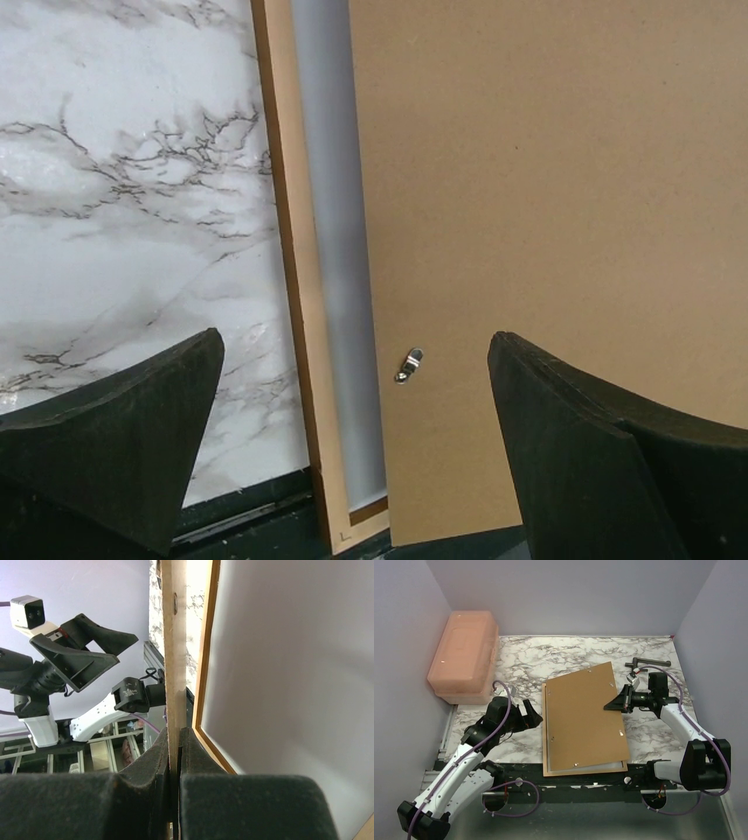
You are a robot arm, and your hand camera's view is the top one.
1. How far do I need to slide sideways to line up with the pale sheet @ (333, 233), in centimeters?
Roughly 2.2 cm to the left for the pale sheet @ (333, 233).
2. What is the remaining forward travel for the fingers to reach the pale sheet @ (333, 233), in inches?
5.3 in more.
